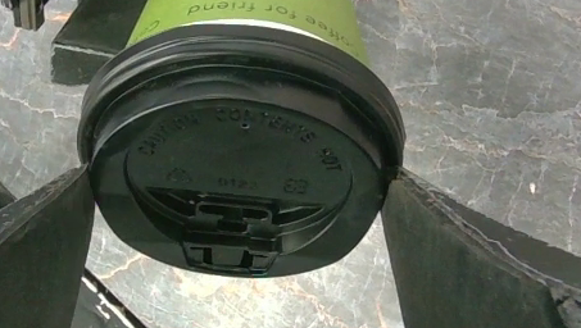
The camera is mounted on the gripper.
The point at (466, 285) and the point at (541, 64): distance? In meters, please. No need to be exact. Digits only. 0.27
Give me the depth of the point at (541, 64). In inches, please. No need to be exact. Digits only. 13
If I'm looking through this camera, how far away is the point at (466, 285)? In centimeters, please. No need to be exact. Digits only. 10
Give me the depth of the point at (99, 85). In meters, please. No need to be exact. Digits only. 0.13
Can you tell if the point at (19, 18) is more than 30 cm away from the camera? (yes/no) No.
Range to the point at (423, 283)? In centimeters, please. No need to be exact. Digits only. 12
